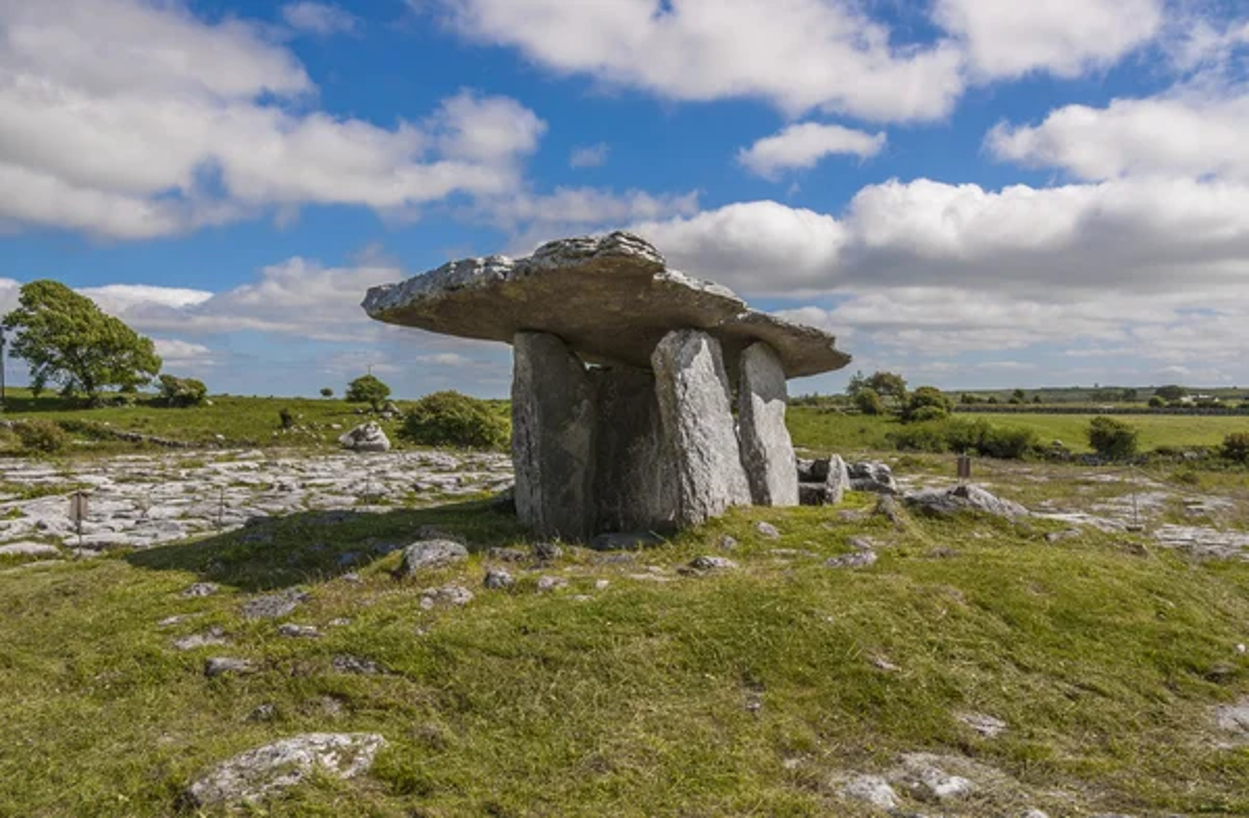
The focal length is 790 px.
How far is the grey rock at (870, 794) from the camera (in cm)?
512.5
